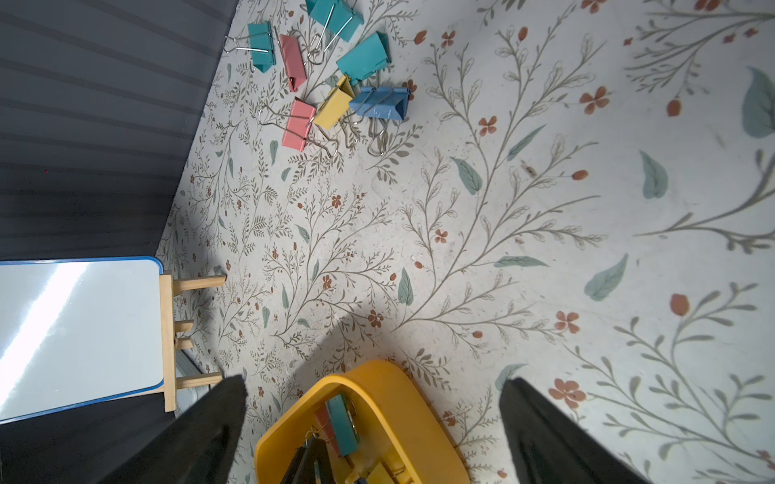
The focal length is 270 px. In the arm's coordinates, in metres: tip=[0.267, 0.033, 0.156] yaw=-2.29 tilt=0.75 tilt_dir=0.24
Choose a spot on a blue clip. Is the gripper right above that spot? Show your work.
Blue clip: at (383, 103)
Spot straight below the gripper: (491, 297)
Gap right in the picture ≈ -0.088 m
Gap up in the picture ≈ 0.150 m
Picture right, in the arm's axes = (cos(yaw), sin(yaw)) = (cos(-2.29), sin(-2.29)) = (-0.659, -0.752)
Picture up, in the arm's axes = (-sin(yaw), cos(yaw)) = (0.752, -0.659)
Move = gap right × picture right + gap up × picture up = -0.088 × (-0.659, -0.752) + 0.150 × (0.752, -0.659) = (0.171, -0.033) m
Goal = tip + move = (0.267, 0.033) + (0.171, -0.033) = (0.438, 0.000) m
Distance to move = √(0.171² + (-0.033)²) = 0.174 m
Lined up (within 0.02 m)? 0.174 ≥ 0.02, so no
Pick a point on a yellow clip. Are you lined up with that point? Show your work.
Yellow clip: at (335, 106)
Spot straight below the gripper: (491, 297)
Gap right in the picture ≈ -0.148 m
Gap up in the picture ≈ 0.161 m
Picture right, in the arm's axes = (cos(yaw), sin(yaw)) = (cos(-2.29), sin(-2.29)) = (-0.659, -0.752)
Picture up, in the arm's axes = (-sin(yaw), cos(yaw)) = (0.752, -0.659)
Move = gap right × picture right + gap up × picture up = -0.148 × (-0.659, -0.752) + 0.161 × (0.752, -0.659) = (0.219, 0.005) m
Goal = tip + move = (0.267, 0.033) + (0.219, 0.005) = (0.486, 0.038) m
Distance to move = √(0.219² + 0.005²) = 0.219 m
Lined up (within 0.02 m)? 0.219 ≥ 0.02, so no
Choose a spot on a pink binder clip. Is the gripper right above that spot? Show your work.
Pink binder clip: at (289, 42)
Spot straight below the gripper: (491, 297)
Gap right in the picture ≈ -0.225 m
Gap up in the picture ≈ 0.246 m
Picture right, in the arm's axes = (cos(yaw), sin(yaw)) = (cos(-2.29), sin(-2.29)) = (-0.659, -0.752)
Picture up, in the arm's axes = (-sin(yaw), cos(yaw)) = (0.752, -0.659)
Move = gap right × picture right + gap up × picture up = -0.225 × (-0.659, -0.752) + 0.246 × (0.752, -0.659) = (0.333, 0.007) m
Goal = tip + move = (0.267, 0.033) + (0.333, 0.007) = (0.600, 0.040) m
Distance to move = √(0.333² + 0.007²) = 0.333 m
Lined up (within 0.02 m)? 0.333 ≥ 0.02, so no
